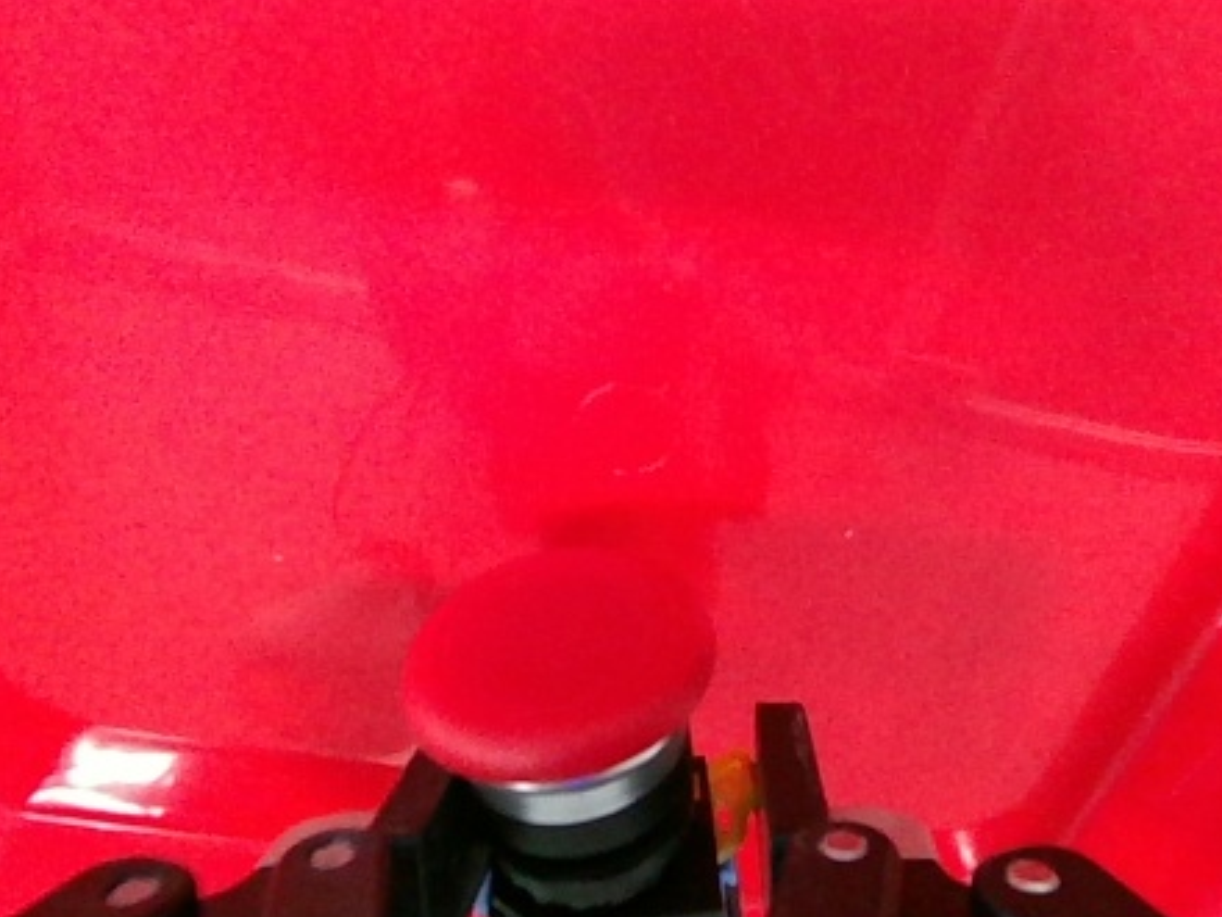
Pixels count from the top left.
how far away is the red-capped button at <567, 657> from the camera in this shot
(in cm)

13.4cm

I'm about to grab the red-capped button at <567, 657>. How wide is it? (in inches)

1.5in

